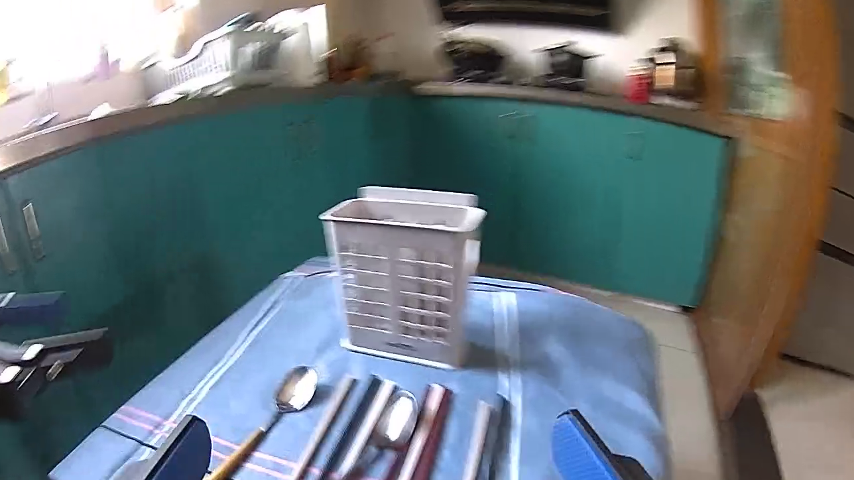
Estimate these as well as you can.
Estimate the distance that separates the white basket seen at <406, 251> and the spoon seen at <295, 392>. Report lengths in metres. 0.171 metres
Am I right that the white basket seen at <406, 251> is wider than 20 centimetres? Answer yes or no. no
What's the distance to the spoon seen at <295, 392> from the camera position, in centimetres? 38.4 centimetres
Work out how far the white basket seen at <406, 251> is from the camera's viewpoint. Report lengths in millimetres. 369 millimetres
